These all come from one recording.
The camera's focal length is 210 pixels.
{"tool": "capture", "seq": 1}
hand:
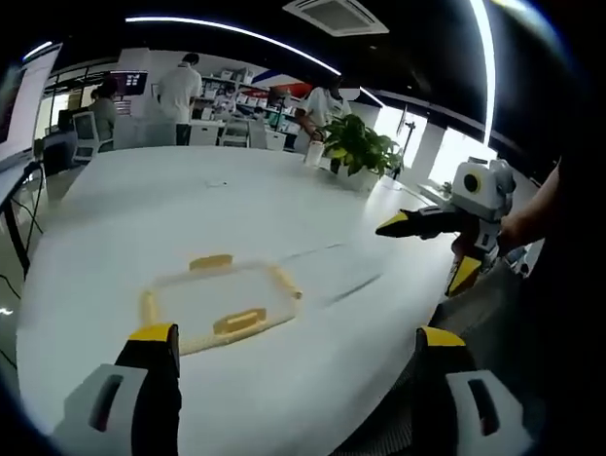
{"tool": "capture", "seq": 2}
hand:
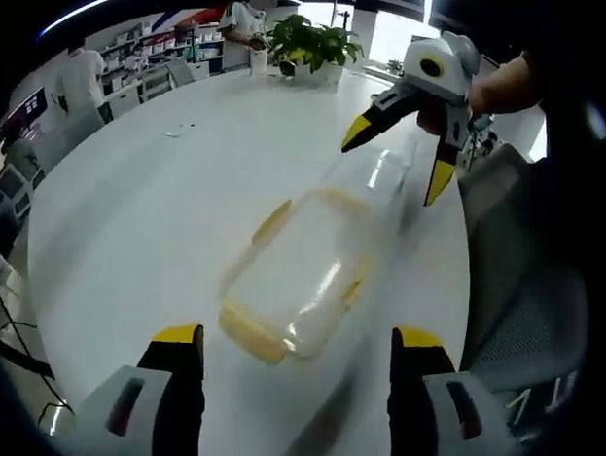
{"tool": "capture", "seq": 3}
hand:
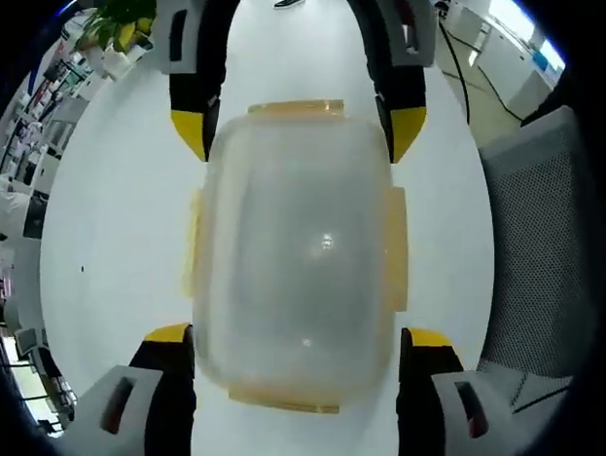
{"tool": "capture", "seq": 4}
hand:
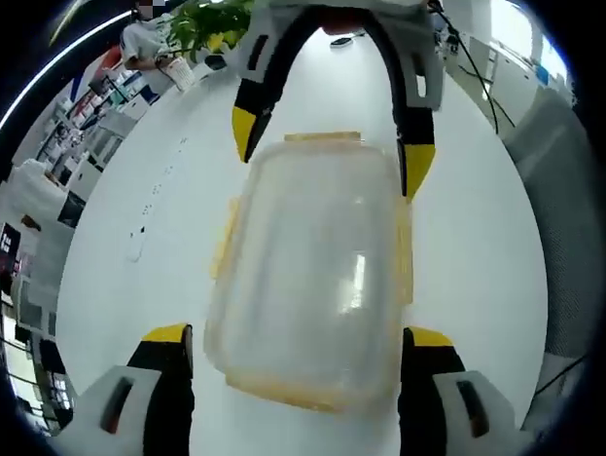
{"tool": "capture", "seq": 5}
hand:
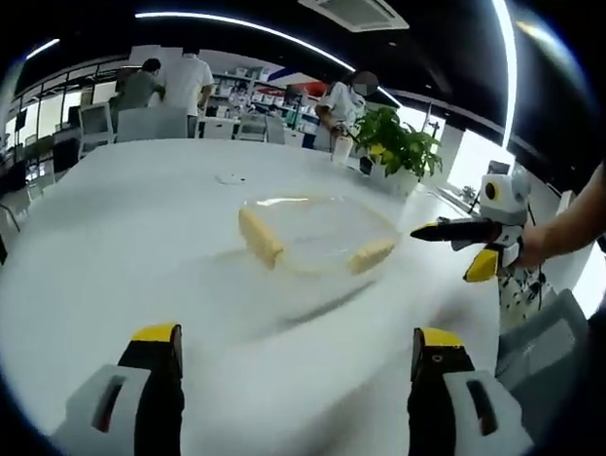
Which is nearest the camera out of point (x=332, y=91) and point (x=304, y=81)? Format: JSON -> {"estimate": "point (x=332, y=91)"}
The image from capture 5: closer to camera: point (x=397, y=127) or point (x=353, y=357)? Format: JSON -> {"estimate": "point (x=353, y=357)"}
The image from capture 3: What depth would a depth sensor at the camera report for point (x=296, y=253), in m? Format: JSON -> {"estimate_m": 0.125}
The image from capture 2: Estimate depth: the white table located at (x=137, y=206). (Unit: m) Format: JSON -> {"estimate_m": 0.226}
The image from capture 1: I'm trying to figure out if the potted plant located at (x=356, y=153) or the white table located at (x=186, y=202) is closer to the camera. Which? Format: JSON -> {"estimate": "white table"}
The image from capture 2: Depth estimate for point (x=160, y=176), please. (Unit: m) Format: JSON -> {"estimate_m": 0.268}
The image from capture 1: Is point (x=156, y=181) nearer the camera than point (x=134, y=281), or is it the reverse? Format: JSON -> {"estimate": "point (x=134, y=281)"}
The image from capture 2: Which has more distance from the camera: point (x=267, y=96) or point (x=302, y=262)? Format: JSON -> {"estimate": "point (x=267, y=96)"}
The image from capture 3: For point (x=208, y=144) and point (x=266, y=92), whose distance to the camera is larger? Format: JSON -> {"estimate": "point (x=266, y=92)"}
